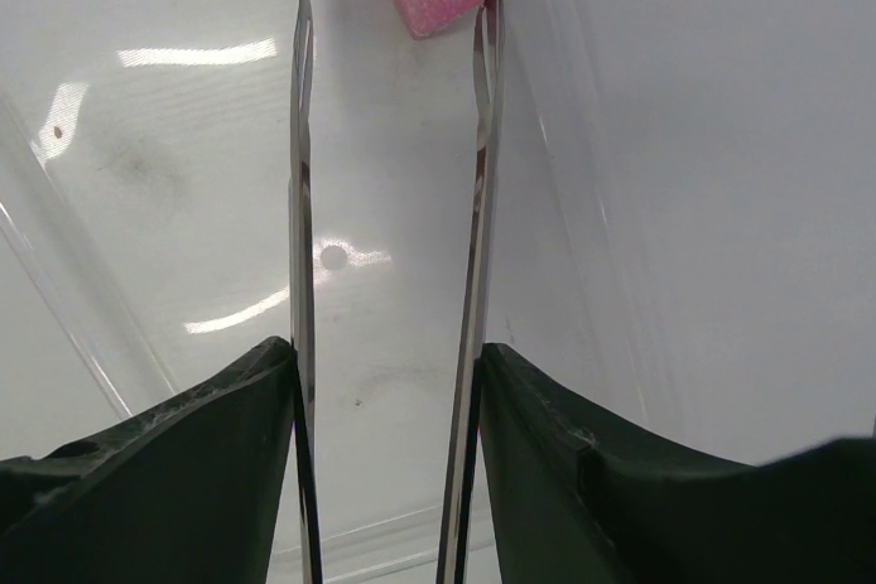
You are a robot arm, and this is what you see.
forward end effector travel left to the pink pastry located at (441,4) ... 4.7 inches
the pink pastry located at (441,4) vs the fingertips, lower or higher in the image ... Higher
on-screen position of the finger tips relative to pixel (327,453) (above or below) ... Above
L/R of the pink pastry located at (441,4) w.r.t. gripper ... Right
